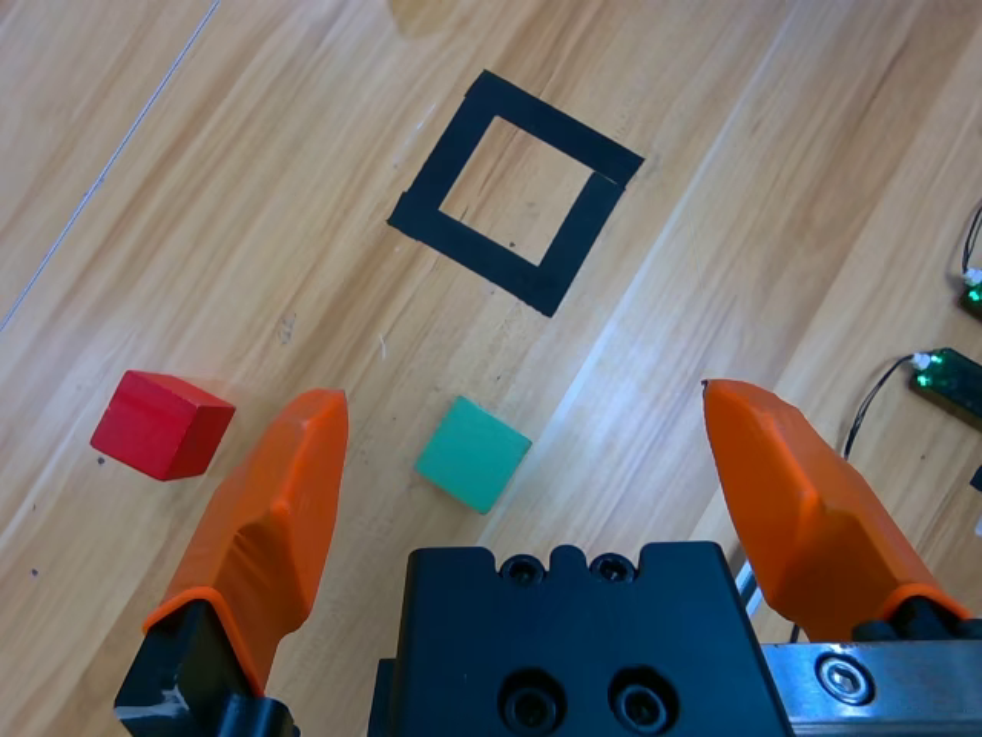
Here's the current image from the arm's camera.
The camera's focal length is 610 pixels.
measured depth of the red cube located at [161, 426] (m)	0.28
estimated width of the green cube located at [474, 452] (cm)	4
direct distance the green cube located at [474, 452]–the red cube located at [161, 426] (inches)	6
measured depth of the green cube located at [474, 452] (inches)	11
